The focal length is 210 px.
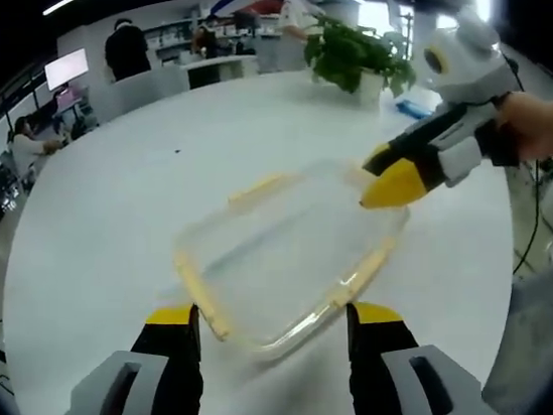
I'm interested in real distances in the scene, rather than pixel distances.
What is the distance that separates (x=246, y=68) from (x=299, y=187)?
8.647ft

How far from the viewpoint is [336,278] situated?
0.19 m

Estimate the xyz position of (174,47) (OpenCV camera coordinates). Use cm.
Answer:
(-171.7, -271.8, 257.2)

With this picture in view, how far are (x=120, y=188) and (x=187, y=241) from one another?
20.5 cm

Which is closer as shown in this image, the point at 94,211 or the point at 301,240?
the point at 301,240

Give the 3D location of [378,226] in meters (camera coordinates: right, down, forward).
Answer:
(0.122, 0.022, 0.236)

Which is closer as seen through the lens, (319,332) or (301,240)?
(319,332)

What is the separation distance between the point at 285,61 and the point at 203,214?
1.45m

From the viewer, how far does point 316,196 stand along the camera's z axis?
0.27 m

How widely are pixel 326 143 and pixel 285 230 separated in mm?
224

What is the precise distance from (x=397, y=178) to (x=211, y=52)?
3591 millimetres

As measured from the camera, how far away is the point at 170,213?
25.8cm

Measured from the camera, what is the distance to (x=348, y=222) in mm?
241

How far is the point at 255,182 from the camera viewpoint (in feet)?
0.98

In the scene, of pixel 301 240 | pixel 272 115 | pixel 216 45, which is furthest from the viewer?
pixel 216 45

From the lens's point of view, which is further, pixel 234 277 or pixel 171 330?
pixel 234 277

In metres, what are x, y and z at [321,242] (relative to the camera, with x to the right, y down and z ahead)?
(0.048, 0.037, 0.222)

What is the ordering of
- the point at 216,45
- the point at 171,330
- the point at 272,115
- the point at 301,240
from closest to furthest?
the point at 171,330 → the point at 301,240 → the point at 272,115 → the point at 216,45

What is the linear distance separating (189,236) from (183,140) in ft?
0.91

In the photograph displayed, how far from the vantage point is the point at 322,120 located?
47.2 cm

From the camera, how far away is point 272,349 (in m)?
0.14

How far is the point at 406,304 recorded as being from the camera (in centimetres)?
16.2

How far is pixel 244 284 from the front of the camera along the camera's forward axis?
18.9cm
